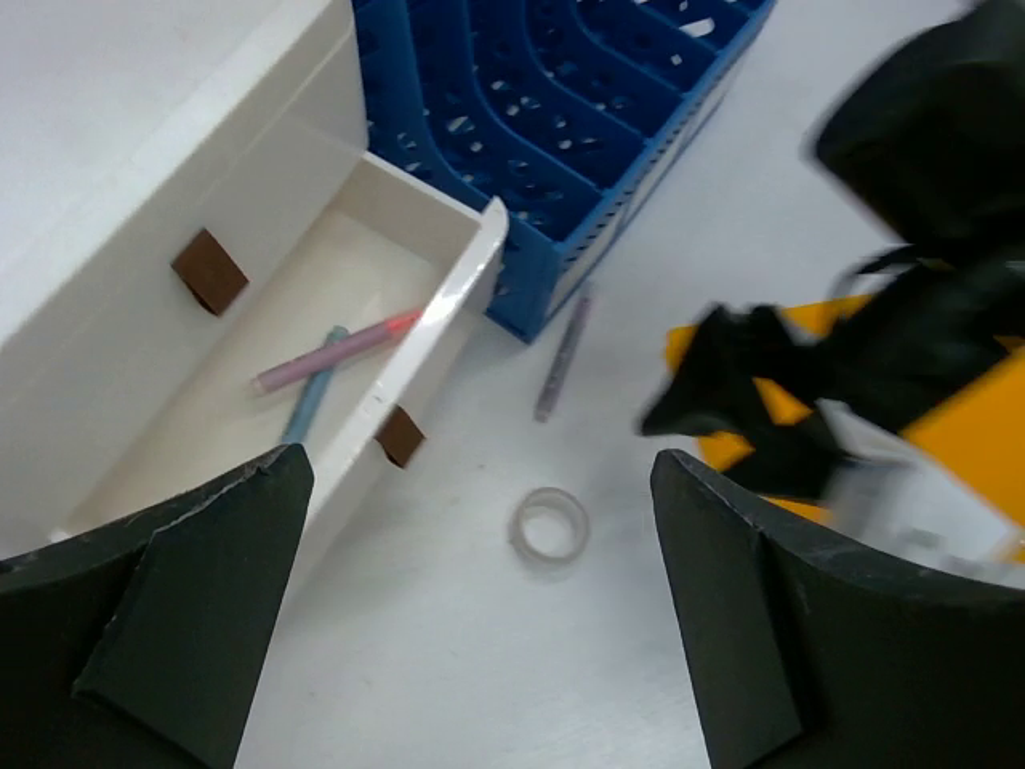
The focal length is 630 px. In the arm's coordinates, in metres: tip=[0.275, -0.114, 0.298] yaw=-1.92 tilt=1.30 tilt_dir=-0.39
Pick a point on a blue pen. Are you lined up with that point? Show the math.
Blue pen: pixel (300, 420)
Where the gripper would land, going straight down: (439, 589)
Error right in the image ≈ -0.085 m
Error up in the image ≈ 0.081 m
Image right, in the arm's axes = (cos(yaw), sin(yaw)) = (cos(-1.92), sin(-1.92)) = (-0.342, -0.940)
Image up, in the arm's axes = (-sin(yaw), cos(yaw)) = (0.940, -0.342)
Move = error right × image right + error up × image up = -0.085 × (-0.342, -0.940) + 0.081 × (0.940, -0.342) = (0.105, 0.052) m
New position = tip + move = (0.275, -0.114) + (0.105, 0.052) = (0.380, -0.062) m
Length of the move = √(0.105² + 0.052²) = 0.117 m
Lined up (within 0.02 m)? 0.117 ≥ 0.02, so no
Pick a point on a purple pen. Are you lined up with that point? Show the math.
Purple pen: pixel (364, 340)
Where the gripper would land, going straight down: (439, 589)
Error right in the image ≈ -0.052 m
Error up in the image ≈ 0.129 m
Image right, in the arm's axes = (cos(yaw), sin(yaw)) = (cos(-1.92), sin(-1.92)) = (-0.342, -0.940)
Image up, in the arm's axes = (-sin(yaw), cos(yaw)) = (0.940, -0.342)
Move = error right × image right + error up × image up = -0.052 × (-0.342, -0.940) + 0.129 × (0.940, -0.342) = (0.139, 0.005) m
New position = tip + move = (0.275, -0.114) + (0.139, 0.005) = (0.414, -0.109) m
Length of the move = √(0.139² + 0.005²) = 0.139 m
Lined up (within 0.02 m)? 0.139 ≥ 0.02, so no
